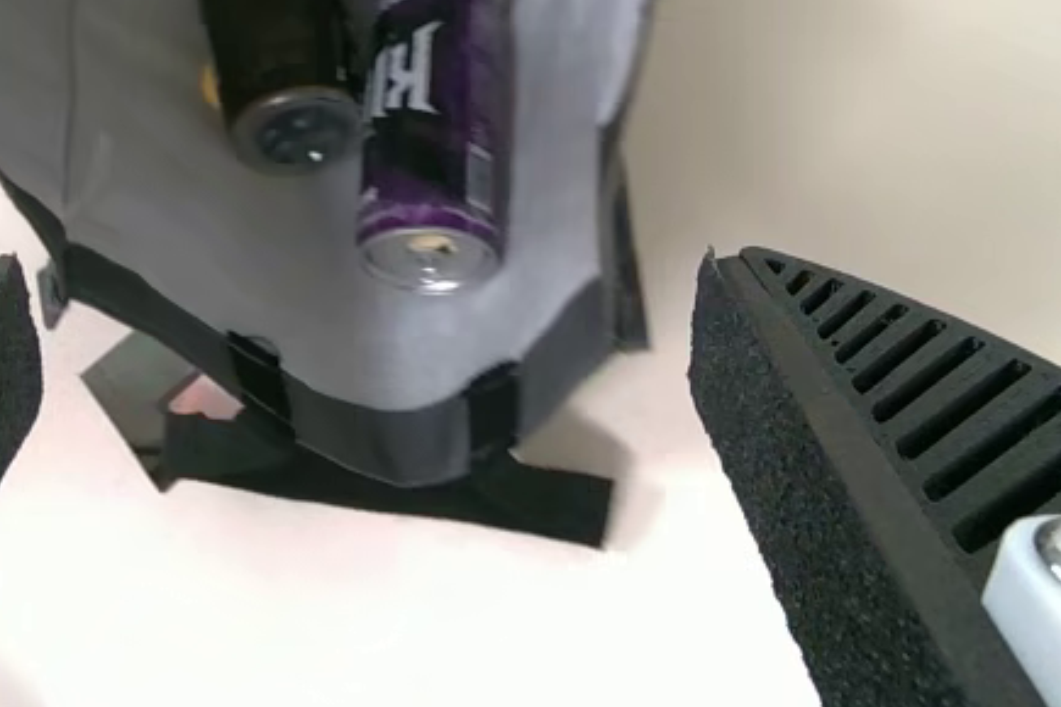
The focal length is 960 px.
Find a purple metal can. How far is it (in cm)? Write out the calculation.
Pixel: (440, 91)
Endpoints: (366, 109), (509, 117)
Size in the image = sqrt((509 - 366)^2 + (117 - 109)^2) = 143 px
Actual size: about 6.0 cm
Depth = focal length * actual size / size in the image = 960 * 6.0 / 143 = 40.3 cm
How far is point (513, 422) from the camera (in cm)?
36.2
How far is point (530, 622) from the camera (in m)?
0.347
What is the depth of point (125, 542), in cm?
38.8
